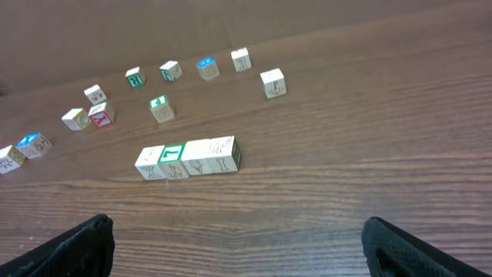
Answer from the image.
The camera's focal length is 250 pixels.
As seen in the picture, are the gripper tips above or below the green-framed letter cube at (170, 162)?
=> In the picture, the gripper tips are below the green-framed letter cube at (170, 162).
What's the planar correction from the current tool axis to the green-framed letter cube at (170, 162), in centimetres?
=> Move 8.3 cm left and 7.1 cm down.
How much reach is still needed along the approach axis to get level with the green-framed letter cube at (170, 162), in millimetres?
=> 169 mm along the approach axis.
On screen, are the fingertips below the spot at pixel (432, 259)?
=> No.
